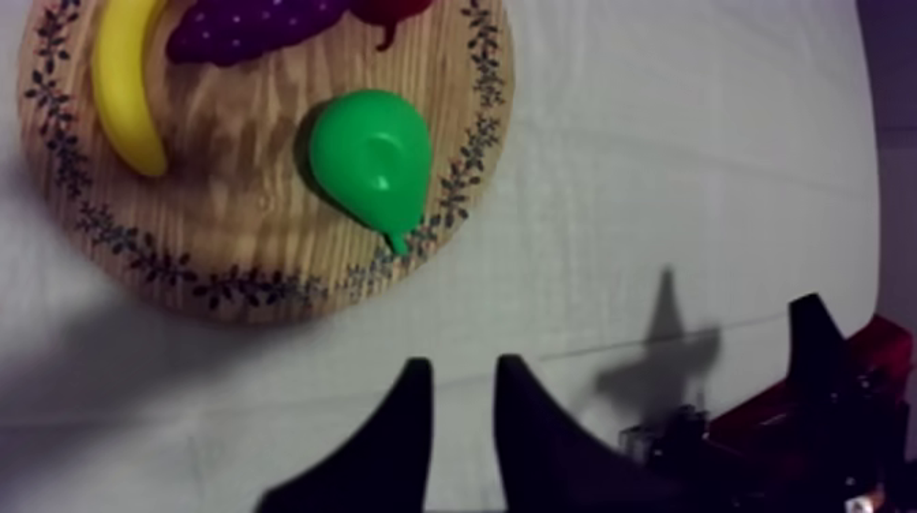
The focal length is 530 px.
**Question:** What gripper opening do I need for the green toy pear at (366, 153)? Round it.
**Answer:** Around 8 centimetres

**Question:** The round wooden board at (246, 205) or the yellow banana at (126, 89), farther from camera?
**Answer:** The round wooden board

